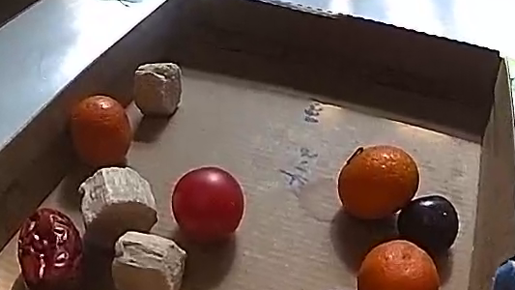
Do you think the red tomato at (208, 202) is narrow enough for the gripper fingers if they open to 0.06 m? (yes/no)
yes
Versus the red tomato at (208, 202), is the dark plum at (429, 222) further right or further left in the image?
right
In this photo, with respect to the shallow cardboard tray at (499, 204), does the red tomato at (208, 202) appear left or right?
left
